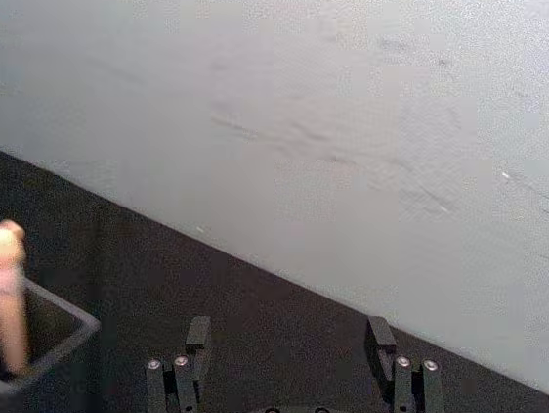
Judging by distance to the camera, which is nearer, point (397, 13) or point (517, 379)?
point (397, 13)

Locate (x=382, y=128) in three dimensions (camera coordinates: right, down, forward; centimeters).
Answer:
(10.8, -7.8, 38.5)

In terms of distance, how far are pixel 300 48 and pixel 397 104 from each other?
0.111 metres

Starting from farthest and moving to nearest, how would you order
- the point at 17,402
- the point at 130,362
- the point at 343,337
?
the point at 343,337 → the point at 130,362 → the point at 17,402

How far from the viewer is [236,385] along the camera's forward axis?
1.081 feet

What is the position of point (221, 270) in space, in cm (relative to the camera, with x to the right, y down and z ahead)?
(-6.3, 7.6, 45.8)

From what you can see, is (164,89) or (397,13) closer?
(397,13)

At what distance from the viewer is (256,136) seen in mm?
436

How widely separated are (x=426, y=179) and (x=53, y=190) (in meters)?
0.476

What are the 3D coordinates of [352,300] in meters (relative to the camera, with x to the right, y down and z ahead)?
(0.094, 0.114, 0.465)

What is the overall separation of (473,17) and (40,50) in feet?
1.683

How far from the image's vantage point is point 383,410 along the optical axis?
34.5cm

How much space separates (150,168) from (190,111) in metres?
0.102

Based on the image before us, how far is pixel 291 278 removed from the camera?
484 mm

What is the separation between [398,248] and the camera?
422 mm

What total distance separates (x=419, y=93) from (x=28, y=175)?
0.522m

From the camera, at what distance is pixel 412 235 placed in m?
0.411

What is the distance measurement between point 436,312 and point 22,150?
0.618 m

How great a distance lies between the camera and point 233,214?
0.482 metres

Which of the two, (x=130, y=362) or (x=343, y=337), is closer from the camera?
(x=130, y=362)

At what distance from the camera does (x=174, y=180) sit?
49.7cm

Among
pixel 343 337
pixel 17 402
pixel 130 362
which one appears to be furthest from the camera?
pixel 343 337

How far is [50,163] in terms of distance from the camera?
22.31 inches
